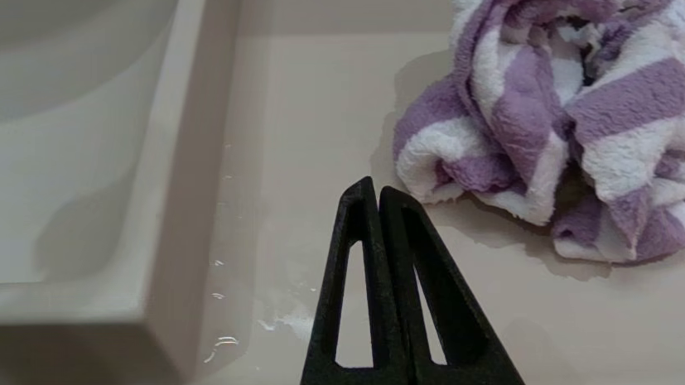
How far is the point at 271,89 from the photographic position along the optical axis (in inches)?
12.63

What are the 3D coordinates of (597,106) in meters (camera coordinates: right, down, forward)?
(0.105, -0.035, 0.220)

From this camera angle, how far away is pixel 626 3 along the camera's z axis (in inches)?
10.28

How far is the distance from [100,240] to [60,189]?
2.27 inches

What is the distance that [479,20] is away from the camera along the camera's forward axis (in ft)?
0.750

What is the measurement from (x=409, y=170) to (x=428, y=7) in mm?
157

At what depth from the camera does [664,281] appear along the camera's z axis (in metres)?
0.233

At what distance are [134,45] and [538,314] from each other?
309 mm

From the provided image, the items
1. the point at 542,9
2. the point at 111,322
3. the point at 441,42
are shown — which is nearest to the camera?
the point at 111,322

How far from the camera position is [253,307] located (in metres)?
0.235

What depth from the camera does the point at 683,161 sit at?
0.250 m

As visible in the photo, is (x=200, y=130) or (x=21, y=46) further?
(x=21, y=46)

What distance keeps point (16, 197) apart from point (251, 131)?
152 millimetres

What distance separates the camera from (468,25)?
0.235 meters

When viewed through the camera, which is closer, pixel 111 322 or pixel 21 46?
pixel 111 322

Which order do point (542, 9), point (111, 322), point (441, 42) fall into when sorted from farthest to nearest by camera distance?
point (441, 42) → point (542, 9) → point (111, 322)

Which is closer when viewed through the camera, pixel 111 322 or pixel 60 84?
pixel 111 322

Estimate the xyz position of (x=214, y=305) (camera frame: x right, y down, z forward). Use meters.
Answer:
(-0.057, 0.051, 0.236)

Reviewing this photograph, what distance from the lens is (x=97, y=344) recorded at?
18.3 cm

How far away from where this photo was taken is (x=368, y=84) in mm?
320

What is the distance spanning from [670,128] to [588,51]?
65mm

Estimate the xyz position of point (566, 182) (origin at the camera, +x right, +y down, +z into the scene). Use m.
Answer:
(0.108, -0.005, 0.255)

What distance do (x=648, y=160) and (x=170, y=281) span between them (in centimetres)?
19.5
